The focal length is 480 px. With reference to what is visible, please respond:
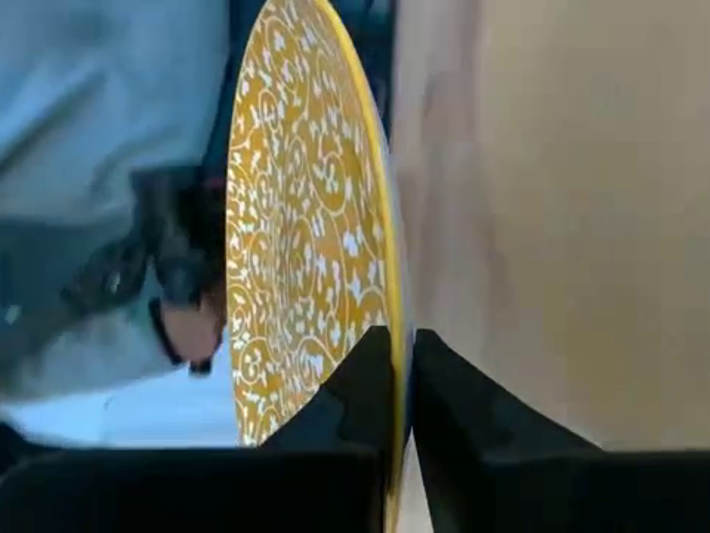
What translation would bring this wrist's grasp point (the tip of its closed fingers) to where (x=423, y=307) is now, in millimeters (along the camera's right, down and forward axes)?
(35, 8, 206)

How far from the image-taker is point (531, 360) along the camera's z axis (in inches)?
8.47

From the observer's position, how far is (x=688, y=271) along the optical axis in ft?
0.483

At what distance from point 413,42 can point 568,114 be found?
18.1cm

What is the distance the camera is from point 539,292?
211 mm

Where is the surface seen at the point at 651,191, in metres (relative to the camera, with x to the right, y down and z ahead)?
(0.099, -0.025, 0.160)

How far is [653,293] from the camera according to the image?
15.8 cm

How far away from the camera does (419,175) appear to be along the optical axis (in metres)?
0.326

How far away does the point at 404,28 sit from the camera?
35.6 cm

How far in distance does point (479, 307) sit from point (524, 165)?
77 millimetres

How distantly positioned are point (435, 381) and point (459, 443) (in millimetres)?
14

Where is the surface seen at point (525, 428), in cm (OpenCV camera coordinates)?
(2.2, 2.1, 6.2)

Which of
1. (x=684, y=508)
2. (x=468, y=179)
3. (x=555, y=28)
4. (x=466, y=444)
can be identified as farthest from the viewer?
(x=468, y=179)

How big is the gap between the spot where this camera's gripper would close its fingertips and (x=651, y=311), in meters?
0.102

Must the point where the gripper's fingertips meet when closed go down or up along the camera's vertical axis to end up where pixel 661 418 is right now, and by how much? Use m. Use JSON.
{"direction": "down", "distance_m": 0.030}

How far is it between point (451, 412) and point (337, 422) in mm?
17

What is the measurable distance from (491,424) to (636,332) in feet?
0.420

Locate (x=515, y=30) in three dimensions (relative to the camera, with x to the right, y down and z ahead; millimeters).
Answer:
(77, -114, 231)

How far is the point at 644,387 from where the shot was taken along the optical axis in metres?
0.161

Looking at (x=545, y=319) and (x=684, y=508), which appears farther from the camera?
(x=545, y=319)

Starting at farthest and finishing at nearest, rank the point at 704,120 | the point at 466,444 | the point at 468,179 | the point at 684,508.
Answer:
the point at 468,179, the point at 704,120, the point at 466,444, the point at 684,508

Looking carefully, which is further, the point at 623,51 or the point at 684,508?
the point at 623,51

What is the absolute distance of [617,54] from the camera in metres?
0.175

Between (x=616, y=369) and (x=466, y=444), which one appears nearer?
(x=466, y=444)

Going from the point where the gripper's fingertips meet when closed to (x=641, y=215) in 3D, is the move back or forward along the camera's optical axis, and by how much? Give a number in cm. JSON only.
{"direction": "forward", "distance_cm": 5.4}

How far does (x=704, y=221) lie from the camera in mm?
144

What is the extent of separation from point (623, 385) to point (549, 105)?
4.68 inches
